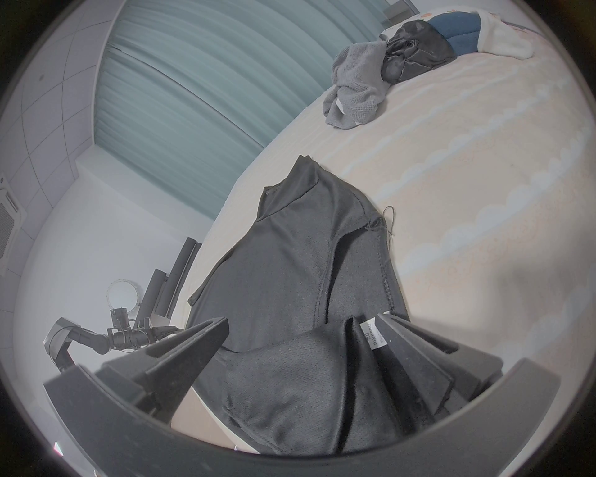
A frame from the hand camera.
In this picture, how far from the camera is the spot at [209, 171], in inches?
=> Estimated at 69.8 inches.
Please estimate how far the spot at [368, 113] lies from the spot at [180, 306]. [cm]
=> About 98.6 centimetres.
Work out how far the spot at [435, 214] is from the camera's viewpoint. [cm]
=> Depth: 9.6 centimetres.
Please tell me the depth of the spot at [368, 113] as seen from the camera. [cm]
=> It's roughly 21.2 centimetres from the lens.
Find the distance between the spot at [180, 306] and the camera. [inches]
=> Looks like 25.7 inches.
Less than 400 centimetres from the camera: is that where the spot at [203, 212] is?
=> Yes
